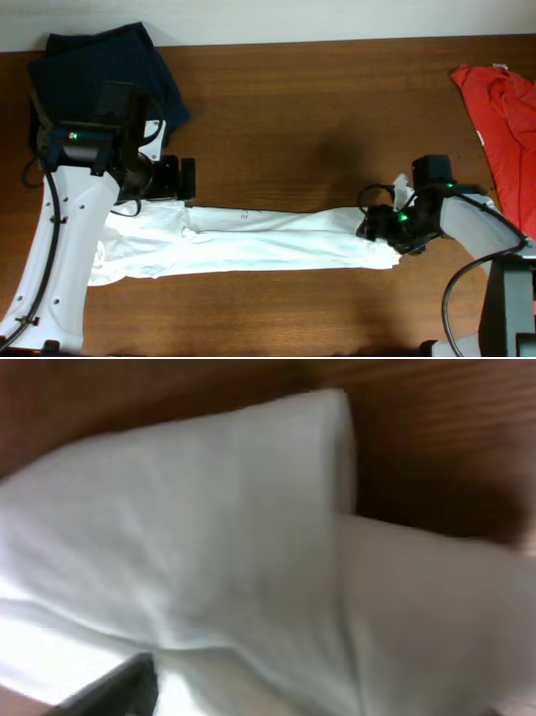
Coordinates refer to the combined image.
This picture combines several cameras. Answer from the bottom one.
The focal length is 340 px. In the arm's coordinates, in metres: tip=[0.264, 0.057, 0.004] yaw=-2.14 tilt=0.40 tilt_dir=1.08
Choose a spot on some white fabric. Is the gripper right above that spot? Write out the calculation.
White fabric: at (257, 548)
Spot straight below the gripper: (277, 663)
Offset right in the image ≈ -0.011 m
Offset up in the image ≈ 0.030 m
Image right, in the arm's axes = (cos(yaw), sin(yaw)) = (cos(-2.14), sin(-2.14)) = (-0.539, -0.842)
Image up, in the arm's axes = (-sin(yaw), cos(yaw)) = (0.842, -0.539)
Move = offset right × image right + offset up × image up = -0.011 × (-0.539, -0.842) + 0.030 × (0.842, -0.539) = (0.031, -0.007) m
Target = tip + move = (0.264, 0.057) + (0.031, -0.007) = (0.295, 0.050) m
Distance to move = √(0.031² + (-0.007)²) = 0.032 m
Lined up (within 0.02 m)? 0.032 ≥ 0.02, so no
